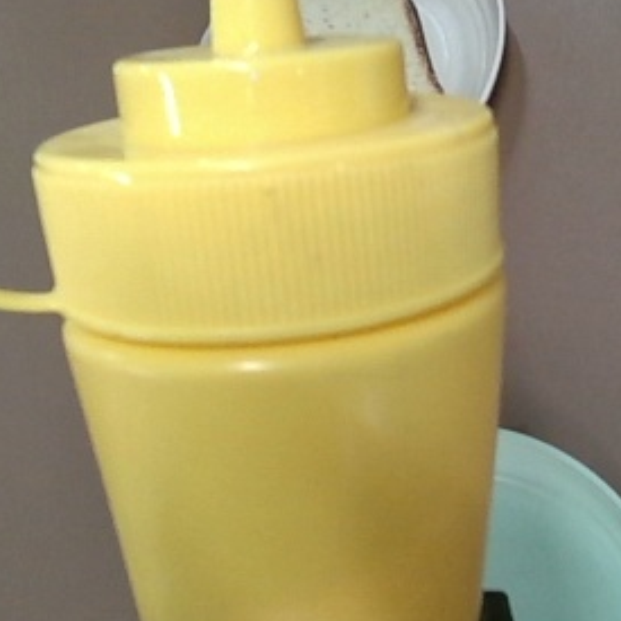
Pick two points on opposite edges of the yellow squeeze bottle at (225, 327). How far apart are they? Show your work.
True size ≈ 5.3 cm
Opposite edges: (66, 335), (502, 315)
Size in the image = √((502 - 66)² + (335 - 315)²) = 436 px
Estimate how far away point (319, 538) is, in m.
0.106
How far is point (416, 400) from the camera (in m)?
0.102
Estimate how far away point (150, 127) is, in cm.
9.5
